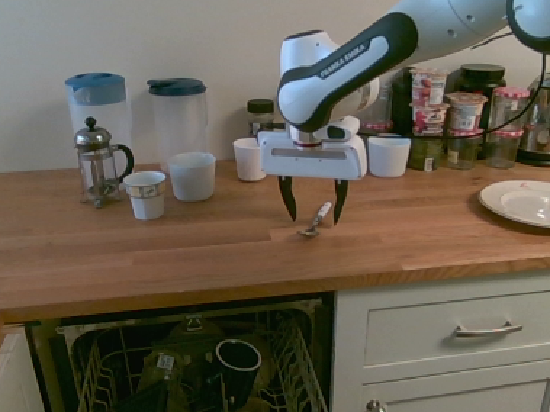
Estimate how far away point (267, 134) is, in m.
1.07
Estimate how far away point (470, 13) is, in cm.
68.7
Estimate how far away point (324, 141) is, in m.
1.01
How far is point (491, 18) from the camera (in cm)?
68.5
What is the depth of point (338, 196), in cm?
106.7
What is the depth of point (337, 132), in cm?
98.5
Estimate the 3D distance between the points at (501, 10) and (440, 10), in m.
0.07
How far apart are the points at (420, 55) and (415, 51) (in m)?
0.01
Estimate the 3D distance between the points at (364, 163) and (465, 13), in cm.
37.4
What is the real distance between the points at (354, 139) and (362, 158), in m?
0.04
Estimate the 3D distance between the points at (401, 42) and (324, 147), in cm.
31.4
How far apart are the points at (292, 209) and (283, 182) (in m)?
0.06
